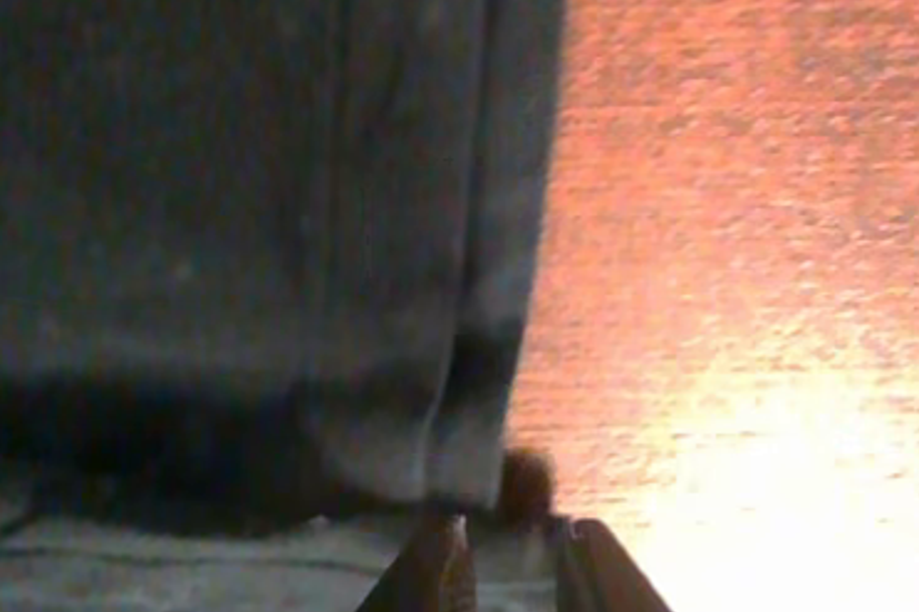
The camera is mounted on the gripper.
To grasp the black fabric seen at (x=139, y=65), the jaws have to slide left.
The black fabric seen at (x=139, y=65) has a depth from the camera of 121 millimetres.
Viewed through the wrist-mounted camera, the black fabric seen at (x=139, y=65) is displaced vertically from the gripper's boresight by 48 millimetres up.
